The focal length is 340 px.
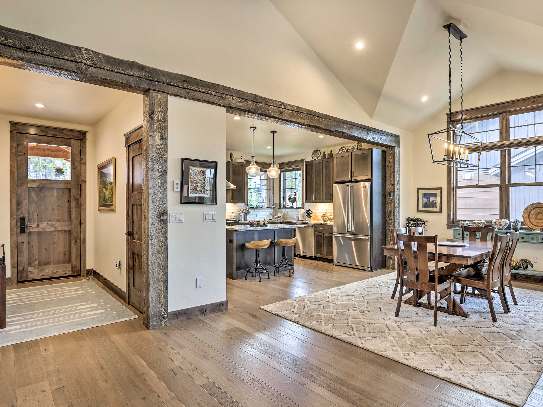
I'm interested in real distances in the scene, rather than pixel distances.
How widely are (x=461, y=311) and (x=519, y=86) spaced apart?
4.44 meters

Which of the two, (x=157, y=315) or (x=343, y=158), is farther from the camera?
(x=343, y=158)

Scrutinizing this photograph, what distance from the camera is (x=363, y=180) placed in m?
6.91

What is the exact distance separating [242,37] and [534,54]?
4.10m

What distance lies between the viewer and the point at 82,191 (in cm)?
632

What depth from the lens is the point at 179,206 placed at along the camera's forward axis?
375 cm

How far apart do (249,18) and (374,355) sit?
4.09 metres

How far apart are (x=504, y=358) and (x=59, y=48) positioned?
462cm

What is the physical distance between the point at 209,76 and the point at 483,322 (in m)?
4.16

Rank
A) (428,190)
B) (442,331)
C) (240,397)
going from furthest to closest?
(428,190) > (442,331) > (240,397)

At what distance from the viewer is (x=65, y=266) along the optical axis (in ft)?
20.4

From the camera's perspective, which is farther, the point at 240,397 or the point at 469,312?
the point at 469,312

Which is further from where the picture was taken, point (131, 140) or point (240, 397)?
point (131, 140)

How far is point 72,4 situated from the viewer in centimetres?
302

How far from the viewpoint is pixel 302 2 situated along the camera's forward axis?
14.5 ft

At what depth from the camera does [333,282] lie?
5662 mm

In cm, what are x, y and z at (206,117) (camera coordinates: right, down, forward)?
(-76, -101, 397)

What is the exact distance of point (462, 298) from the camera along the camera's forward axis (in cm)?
435

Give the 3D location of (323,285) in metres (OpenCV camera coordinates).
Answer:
(0.86, 1.34, 5.48)

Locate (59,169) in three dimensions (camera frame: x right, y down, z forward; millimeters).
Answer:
(-3837, -609, 6169)

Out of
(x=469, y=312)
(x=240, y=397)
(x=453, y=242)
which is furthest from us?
(x=453, y=242)

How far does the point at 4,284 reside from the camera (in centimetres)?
353

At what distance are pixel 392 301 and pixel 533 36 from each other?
12.5 feet
